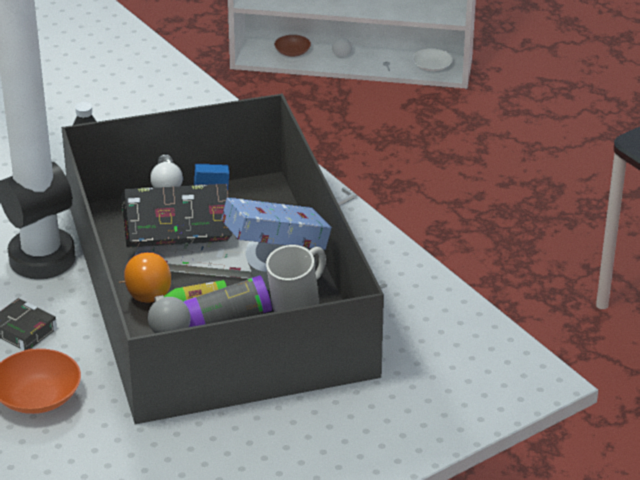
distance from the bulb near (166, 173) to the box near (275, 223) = 29 centimetres.
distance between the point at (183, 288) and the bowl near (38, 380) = 29 centimetres.
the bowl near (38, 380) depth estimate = 286 centimetres.
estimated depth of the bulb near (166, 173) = 311 centimetres.
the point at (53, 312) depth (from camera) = 301 centimetres.
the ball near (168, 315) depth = 281 centimetres.
